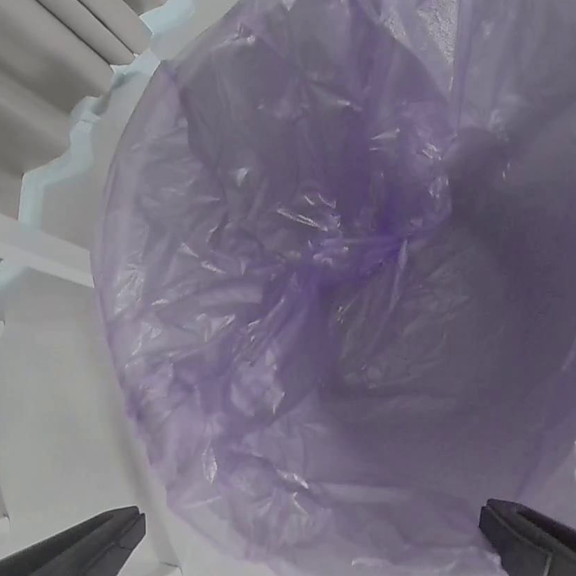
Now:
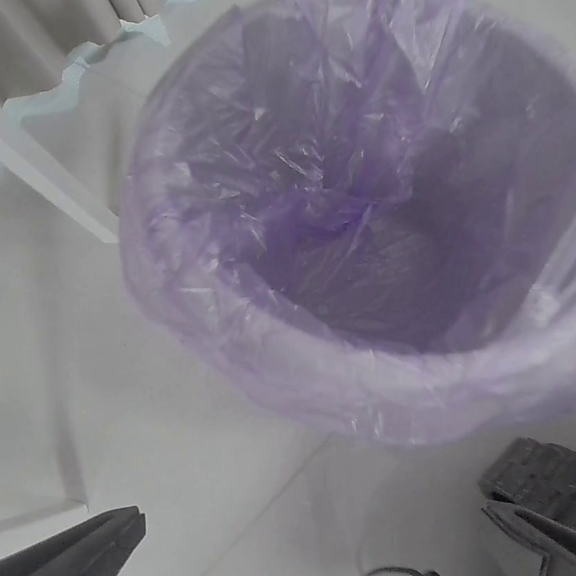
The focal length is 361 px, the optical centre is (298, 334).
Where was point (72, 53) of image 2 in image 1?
[74, 111]
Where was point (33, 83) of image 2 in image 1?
[44, 152]
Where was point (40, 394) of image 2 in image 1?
[113, 464]
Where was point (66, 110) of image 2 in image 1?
[82, 172]
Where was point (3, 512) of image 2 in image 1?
hidden
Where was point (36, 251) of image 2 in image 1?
[83, 323]
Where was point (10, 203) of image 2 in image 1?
[50, 277]
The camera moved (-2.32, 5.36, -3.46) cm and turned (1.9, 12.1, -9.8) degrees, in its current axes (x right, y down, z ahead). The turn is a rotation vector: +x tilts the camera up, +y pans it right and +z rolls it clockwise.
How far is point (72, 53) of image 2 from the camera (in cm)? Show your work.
In image 1: (74, 111)
Lens distortion: too large to triangulate
Depth ≈ 48.5 cm
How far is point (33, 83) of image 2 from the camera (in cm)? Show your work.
In image 1: (44, 152)
Lens distortion: too large to triangulate
Depth ≈ 43.9 cm
